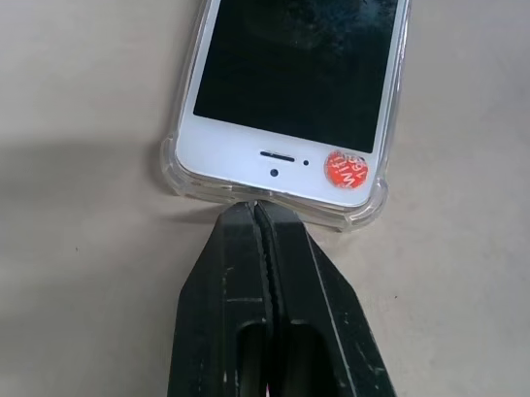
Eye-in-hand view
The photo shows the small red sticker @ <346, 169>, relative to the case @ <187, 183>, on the right.
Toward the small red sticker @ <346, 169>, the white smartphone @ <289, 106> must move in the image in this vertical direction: down.
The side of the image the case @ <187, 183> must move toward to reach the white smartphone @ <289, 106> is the right.
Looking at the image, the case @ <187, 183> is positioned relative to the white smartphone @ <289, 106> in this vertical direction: down.
